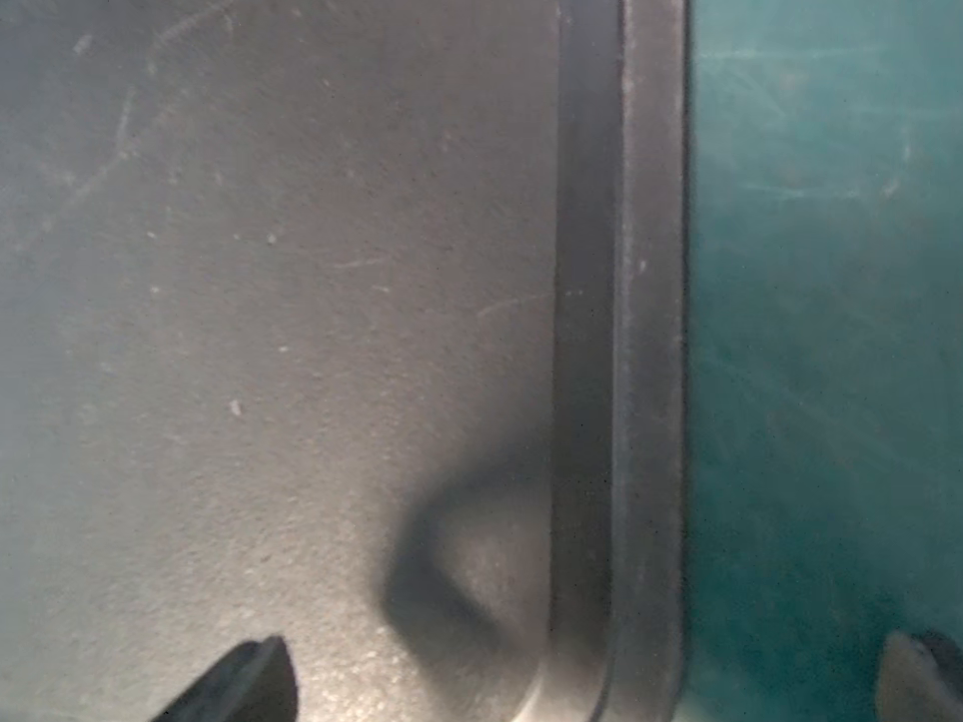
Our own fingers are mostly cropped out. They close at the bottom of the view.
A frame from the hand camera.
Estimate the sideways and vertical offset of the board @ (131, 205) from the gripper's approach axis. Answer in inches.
Left by 3.4in, then up by 2.0in.
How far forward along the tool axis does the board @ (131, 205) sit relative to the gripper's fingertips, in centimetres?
5.8cm.
